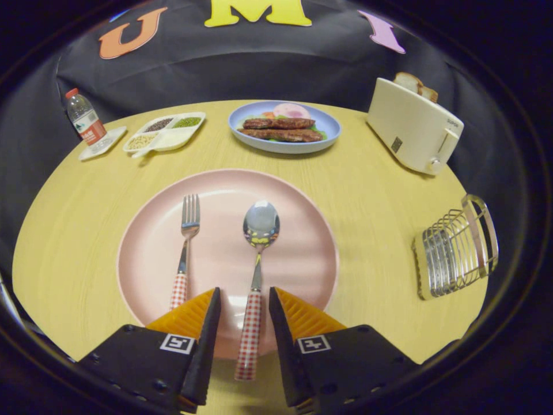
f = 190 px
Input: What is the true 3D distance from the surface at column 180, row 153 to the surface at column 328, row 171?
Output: Roughly 0.244 m
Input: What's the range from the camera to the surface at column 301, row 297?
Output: Roughly 0.138 m
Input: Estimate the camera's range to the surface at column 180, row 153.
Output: Roughly 0.275 m
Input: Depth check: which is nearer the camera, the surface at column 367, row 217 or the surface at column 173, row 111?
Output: The surface at column 367, row 217
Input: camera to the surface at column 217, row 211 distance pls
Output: Roughly 0.191 m
